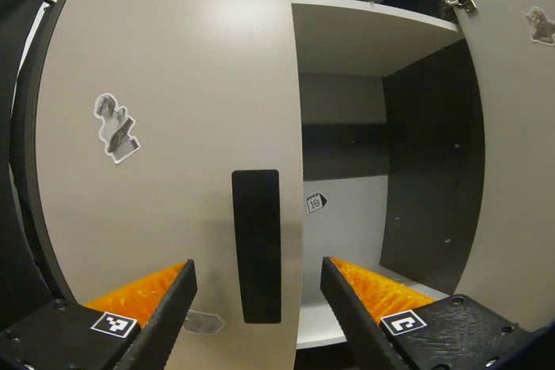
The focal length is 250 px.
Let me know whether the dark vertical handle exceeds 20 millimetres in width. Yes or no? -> yes
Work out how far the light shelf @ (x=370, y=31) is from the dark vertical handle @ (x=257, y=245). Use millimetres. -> 292
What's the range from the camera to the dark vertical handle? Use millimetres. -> 174
